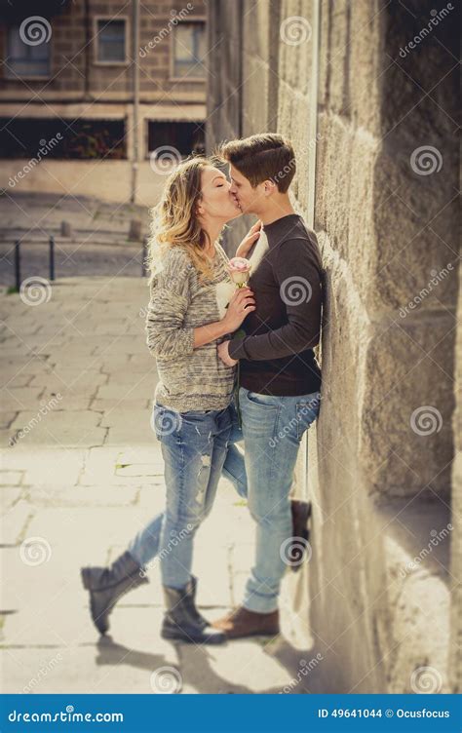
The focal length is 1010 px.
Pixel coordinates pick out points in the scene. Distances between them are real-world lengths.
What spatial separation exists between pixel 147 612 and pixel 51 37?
27.1m

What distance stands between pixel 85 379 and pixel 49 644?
13.5ft

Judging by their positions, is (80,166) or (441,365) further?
(80,166)

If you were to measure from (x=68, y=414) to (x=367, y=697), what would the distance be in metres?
4.52

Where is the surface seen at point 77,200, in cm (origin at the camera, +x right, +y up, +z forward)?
(-400, 433, 2641)

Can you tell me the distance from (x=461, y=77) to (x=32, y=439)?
4576 millimetres

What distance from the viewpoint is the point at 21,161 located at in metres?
29.3

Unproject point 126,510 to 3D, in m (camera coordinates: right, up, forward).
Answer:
(-0.53, -0.73, 5.12)

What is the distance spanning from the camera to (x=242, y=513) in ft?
16.6

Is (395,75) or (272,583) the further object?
(272,583)

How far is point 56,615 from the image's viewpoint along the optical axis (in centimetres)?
405

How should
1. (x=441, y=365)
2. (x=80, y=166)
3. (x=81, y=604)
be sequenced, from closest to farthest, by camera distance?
(x=441, y=365) → (x=81, y=604) → (x=80, y=166)

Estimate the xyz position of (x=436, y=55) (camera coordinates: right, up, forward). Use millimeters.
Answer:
(474, 719, 2342)

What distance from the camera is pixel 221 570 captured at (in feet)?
14.6

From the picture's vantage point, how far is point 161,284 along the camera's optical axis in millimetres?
3469

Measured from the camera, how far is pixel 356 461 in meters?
2.80

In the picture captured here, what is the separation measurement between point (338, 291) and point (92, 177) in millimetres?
25723

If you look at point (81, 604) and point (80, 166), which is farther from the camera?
point (80, 166)

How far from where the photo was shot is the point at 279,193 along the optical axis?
11.2 feet

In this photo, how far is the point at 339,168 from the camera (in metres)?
3.07

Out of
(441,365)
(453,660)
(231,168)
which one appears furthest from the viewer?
(231,168)

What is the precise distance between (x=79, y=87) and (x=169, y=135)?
115 inches

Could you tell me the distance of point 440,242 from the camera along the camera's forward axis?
7.97ft
